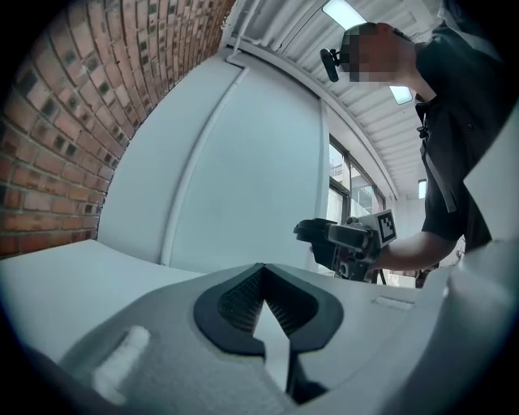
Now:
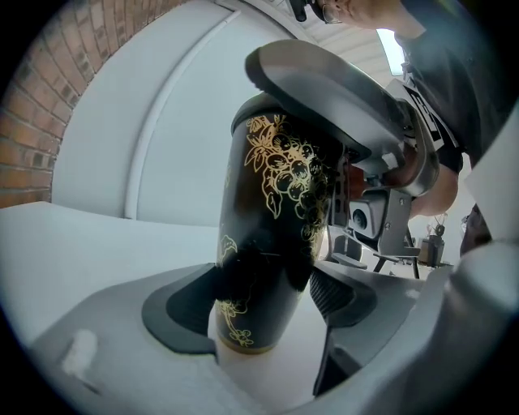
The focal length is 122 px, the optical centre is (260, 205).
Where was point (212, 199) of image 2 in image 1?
[228, 254]
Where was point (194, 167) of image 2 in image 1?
[215, 229]
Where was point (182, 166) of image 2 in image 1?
[205, 228]
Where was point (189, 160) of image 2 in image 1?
[211, 223]
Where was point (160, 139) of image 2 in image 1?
[189, 207]
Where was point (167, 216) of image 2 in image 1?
[192, 265]
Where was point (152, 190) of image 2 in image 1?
[183, 246]
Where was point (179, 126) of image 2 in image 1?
[203, 196]
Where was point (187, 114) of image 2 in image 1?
[209, 186]
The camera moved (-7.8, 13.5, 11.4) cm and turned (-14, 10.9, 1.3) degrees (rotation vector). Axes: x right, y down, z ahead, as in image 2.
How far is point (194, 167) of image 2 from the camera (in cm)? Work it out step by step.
In image 1: (215, 229)
Lens distortion: too large to triangulate
Depth by eye ≈ 42.6 cm
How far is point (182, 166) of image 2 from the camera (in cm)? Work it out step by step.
In image 1: (205, 228)
Lens distortion: too large to triangulate
Depth by eye ≈ 40.0 cm
